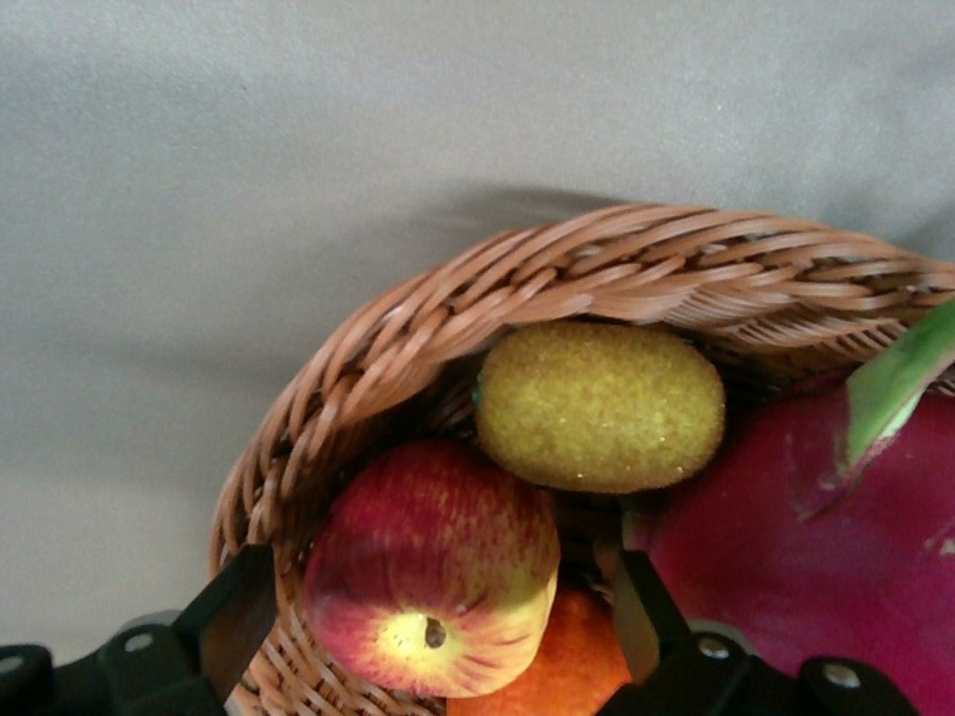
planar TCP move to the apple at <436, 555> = Left: 1 millimetre and up: 17 millimetres
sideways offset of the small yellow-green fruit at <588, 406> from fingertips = Right: 36 millimetres
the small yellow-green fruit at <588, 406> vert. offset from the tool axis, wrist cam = Up: 54 millimetres
